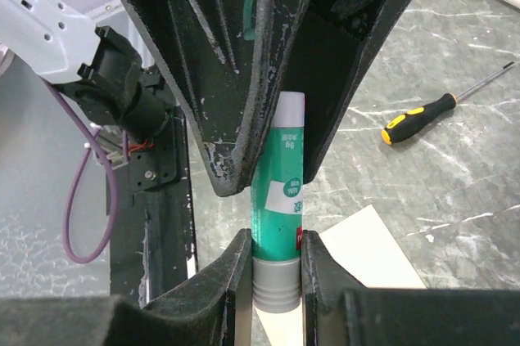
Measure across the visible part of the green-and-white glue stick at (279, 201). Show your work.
Real size ≈ 1.8 cm
Edge pixels: (251, 201), (302, 202)
Size in the image = √((302 − 251)² + (202 − 201)²) = 51 px
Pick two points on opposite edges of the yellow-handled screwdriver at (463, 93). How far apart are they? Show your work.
Real size ≈ 15.8 cm
Edge pixels: (382, 138), (508, 69)
Size in the image = √((508 − 382)² + (138 − 69)²) = 144 px
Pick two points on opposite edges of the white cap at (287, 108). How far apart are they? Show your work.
Real size ≈ 1.1 cm
Edge pixels: (287, 92), (287, 127)
Size in the image = 127 − 92 = 35 px
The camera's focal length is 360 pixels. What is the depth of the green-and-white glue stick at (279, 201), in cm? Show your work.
Depth = focal length × real size / size in the image = 360 × 1.8 / 51 = 12.7 cm
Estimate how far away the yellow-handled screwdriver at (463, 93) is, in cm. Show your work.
Depth = focal length × real size / size in the image = 360 × 15.8 / 144 = 39.5 cm
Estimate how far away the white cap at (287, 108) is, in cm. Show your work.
Depth = focal length × real size / size in the image = 360 × 1.1 / 35 = 11.3 cm
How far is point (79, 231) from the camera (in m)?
0.476
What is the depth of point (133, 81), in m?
0.404
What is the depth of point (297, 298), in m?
0.135
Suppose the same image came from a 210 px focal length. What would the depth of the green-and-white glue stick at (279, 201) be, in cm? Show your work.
Depth = focal length × real size / size in the image = 210 × 1.8 / 51 = 7.4 cm
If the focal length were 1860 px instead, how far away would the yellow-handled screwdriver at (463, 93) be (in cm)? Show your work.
Depth = focal length × real size / size in the image = 1860 × 15.8 / 144 = 204.1 cm
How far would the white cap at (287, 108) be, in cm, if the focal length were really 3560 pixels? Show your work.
Depth = focal length × real size / size in the image = 3560 × 1.1 / 35 = 111.9 cm
